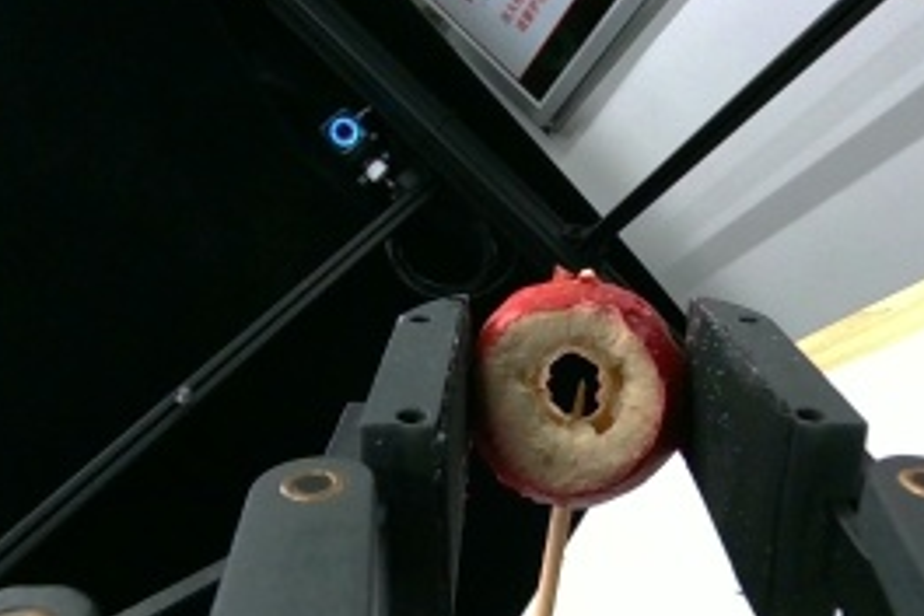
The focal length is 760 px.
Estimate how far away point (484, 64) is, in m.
1.664
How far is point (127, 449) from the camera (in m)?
1.096
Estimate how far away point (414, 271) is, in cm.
145.7
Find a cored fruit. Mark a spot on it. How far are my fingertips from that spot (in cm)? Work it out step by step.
Where the fingertips would meet: pixel (579, 372), depth ≈ 11.2 cm
Cored fruit: pixel (610, 421), depth ≈ 10.3 cm
Ahead = object depth - fingertip depth = 10.3 - 11.2 = -0.9 cm
Right of the fingertips ≈ 0.3 cm
Down from the fingertips ≈ 0.6 cm
Straight-line distance = √(ahead² + right² + down²) = √((-0.9)² + 0.3² + 0.6²) = 1.1 cm
